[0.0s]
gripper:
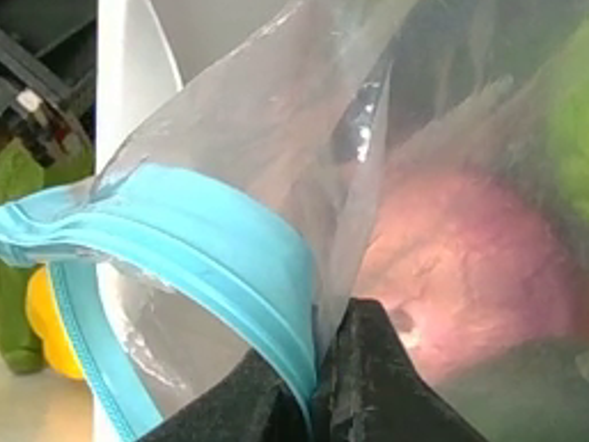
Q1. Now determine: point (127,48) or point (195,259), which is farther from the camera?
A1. point (127,48)

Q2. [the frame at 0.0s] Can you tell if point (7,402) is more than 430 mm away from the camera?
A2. yes

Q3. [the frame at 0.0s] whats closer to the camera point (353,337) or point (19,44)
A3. point (353,337)

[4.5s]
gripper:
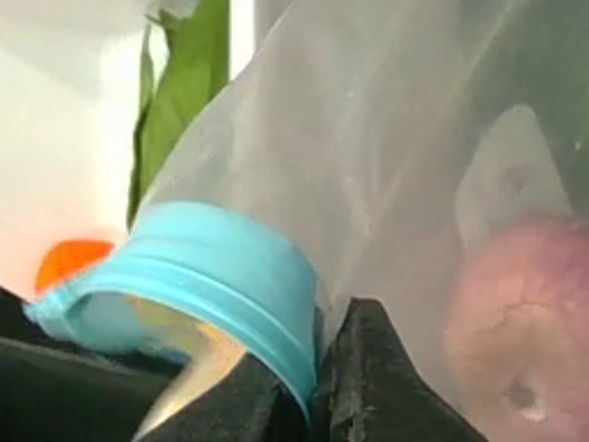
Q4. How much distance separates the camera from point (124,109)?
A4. about 739 mm

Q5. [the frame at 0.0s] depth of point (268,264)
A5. about 114 mm

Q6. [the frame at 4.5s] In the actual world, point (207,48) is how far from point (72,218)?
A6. about 219 mm

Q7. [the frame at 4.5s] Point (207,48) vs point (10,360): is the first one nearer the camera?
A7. no

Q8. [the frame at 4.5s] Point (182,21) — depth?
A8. about 649 mm

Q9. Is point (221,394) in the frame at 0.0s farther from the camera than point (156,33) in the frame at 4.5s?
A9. no

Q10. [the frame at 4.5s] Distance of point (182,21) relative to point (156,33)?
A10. about 34 mm

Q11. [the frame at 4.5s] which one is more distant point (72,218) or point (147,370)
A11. point (72,218)

